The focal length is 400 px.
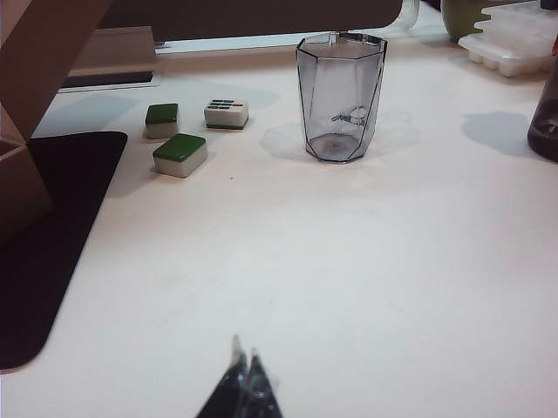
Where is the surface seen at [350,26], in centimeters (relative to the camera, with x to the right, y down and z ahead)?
(11.5, -31.1, 68.2)

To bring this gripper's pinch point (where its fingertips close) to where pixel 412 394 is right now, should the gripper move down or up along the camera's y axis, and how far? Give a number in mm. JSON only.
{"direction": "down", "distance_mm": 59}

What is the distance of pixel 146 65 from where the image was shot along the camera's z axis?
63.6cm

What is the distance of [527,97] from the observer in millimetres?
504

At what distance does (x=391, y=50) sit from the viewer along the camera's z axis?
2.183ft

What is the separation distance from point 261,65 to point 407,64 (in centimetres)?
22.5

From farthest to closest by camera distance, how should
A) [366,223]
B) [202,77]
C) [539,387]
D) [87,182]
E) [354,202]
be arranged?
[202,77], [87,182], [354,202], [366,223], [539,387]

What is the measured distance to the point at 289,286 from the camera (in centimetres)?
26.5

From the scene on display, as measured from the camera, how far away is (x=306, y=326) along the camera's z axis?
0.239m

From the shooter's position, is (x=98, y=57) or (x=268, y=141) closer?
(x=268, y=141)

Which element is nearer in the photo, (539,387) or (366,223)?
(539,387)

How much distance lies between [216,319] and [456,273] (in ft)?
0.533

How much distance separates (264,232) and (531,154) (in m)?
0.281

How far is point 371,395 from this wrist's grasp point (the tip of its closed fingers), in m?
0.136

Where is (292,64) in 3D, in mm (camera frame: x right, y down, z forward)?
(13, -227, 628)

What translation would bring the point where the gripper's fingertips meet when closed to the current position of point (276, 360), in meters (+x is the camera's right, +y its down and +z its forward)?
(0.005, 0.048, 0.126)

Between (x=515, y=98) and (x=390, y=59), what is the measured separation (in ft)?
0.675

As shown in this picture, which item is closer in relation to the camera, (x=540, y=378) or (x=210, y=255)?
(x=540, y=378)

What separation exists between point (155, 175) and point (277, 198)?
0.123m

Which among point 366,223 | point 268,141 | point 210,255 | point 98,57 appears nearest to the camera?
point 210,255

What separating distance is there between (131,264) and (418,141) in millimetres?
305

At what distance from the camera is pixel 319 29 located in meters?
0.677

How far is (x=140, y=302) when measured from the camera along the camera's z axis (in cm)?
25.6

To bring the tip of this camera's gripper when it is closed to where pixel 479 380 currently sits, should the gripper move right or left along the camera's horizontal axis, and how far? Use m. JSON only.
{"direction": "right", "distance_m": 0.112}

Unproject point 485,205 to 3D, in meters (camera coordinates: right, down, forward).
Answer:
(0.166, -0.001, 0.328)

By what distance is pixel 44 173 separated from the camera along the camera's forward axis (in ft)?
1.242

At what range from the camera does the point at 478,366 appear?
0.217 m
